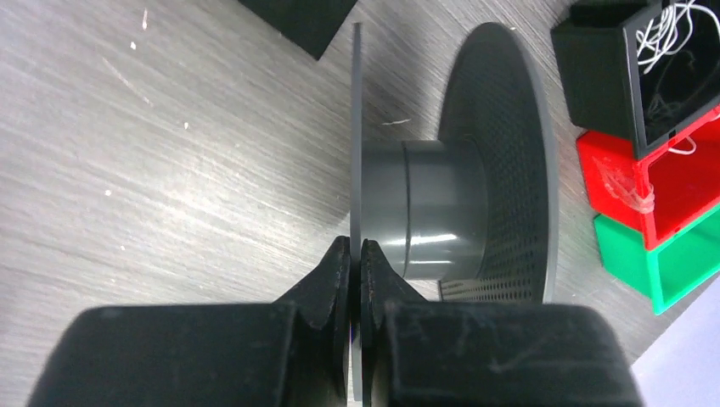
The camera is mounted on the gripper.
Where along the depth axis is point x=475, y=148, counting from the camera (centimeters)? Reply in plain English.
Point x=475, y=148 has a depth from the camera of 20 centimeters.
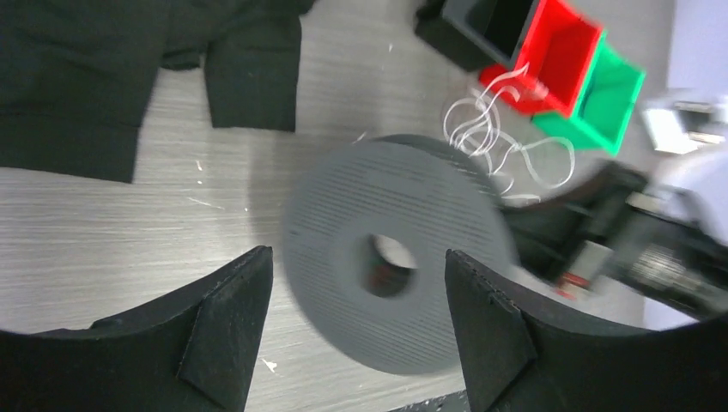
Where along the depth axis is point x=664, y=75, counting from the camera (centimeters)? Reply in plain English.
Point x=664, y=75 has a depth from the camera of 73 centimeters.
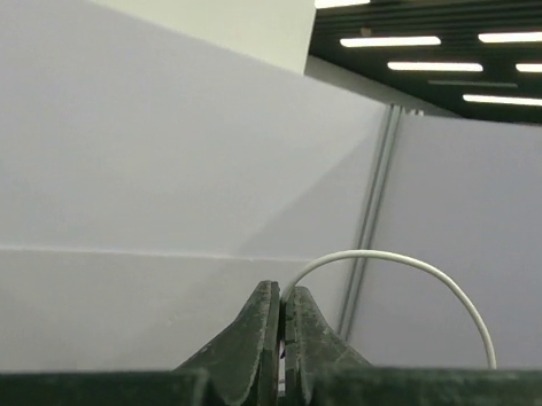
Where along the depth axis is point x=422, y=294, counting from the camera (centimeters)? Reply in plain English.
Point x=422, y=294 has a depth from the camera of 101 centimeters.
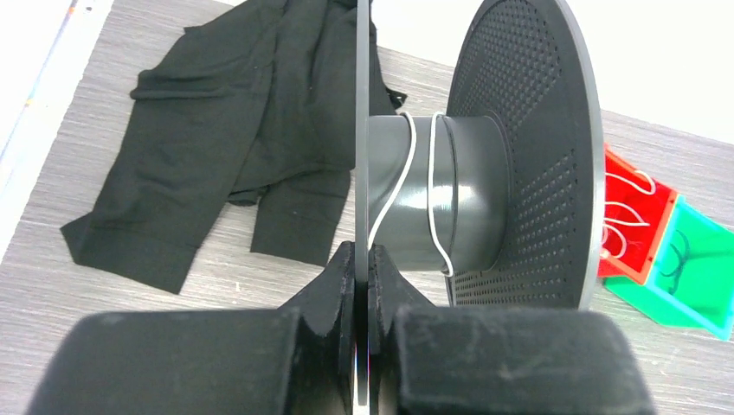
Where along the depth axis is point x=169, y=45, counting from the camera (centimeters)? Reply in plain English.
Point x=169, y=45 has a depth from the camera of 48 centimeters.
